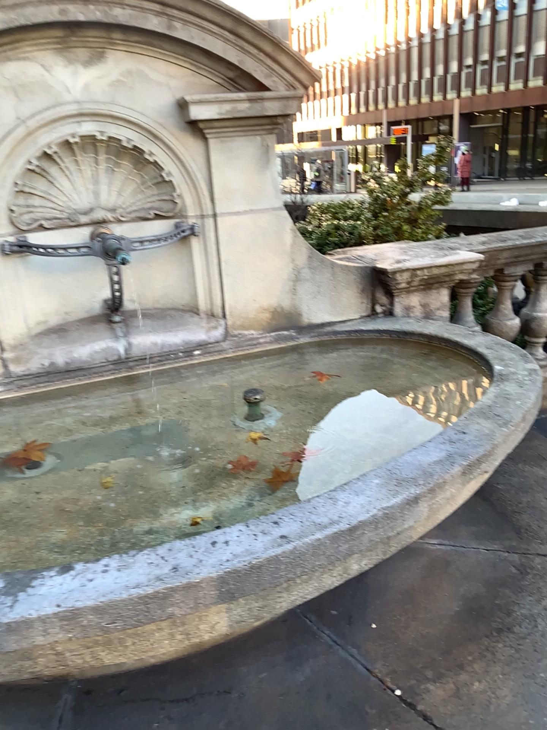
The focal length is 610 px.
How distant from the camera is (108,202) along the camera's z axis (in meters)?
2.50

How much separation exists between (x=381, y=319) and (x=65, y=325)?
1.42 m

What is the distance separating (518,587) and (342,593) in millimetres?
659

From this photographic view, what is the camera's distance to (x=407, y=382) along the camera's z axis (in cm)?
296

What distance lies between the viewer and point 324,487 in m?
1.67

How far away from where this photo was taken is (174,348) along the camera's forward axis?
8.61 feet

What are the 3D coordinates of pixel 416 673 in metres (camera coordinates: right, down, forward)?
(0.45, 1.00, 1.91)

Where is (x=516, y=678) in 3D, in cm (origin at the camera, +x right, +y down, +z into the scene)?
(76, 100, 188)

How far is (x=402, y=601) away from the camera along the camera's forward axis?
2197mm

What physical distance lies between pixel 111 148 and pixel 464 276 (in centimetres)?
178

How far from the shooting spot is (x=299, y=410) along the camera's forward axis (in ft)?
7.99

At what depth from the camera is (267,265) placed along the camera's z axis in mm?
2688

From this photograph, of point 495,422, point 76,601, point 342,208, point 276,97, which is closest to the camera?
point 76,601

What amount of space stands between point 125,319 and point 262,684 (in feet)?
4.98

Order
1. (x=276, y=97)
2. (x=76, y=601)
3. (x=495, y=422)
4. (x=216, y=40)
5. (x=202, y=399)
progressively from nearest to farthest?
(x=76, y=601) < (x=495, y=422) < (x=216, y=40) < (x=276, y=97) < (x=202, y=399)

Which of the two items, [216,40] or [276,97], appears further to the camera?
[276,97]

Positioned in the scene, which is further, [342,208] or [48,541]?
[342,208]

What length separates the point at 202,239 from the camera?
2594 millimetres

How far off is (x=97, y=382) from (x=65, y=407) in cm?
17

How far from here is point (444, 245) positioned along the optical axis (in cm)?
320

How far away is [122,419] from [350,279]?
1.22 metres

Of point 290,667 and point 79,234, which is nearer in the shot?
point 290,667

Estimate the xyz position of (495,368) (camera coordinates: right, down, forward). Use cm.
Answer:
(84, 4, 228)
